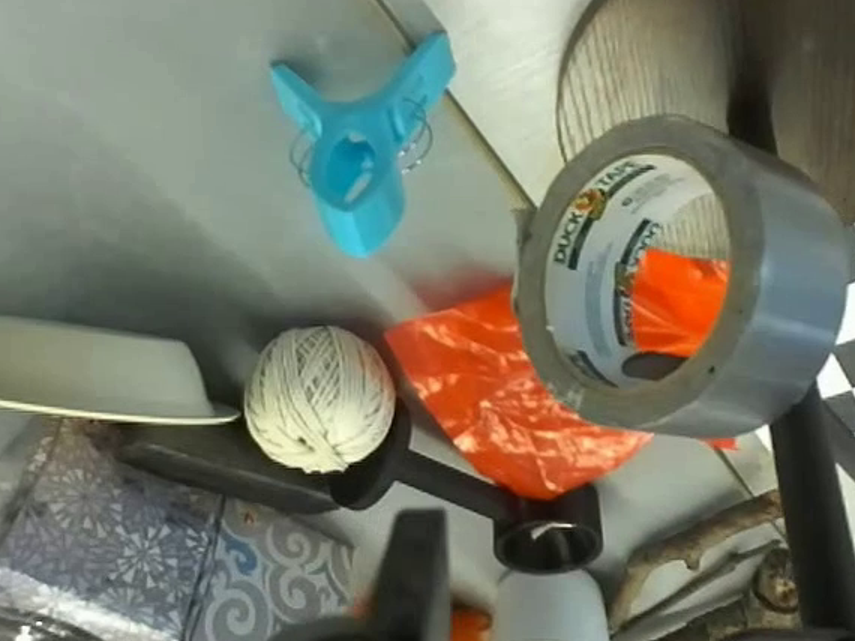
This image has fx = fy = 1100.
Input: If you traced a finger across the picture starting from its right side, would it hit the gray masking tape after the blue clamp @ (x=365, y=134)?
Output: no
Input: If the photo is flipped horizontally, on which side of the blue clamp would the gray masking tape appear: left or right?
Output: left
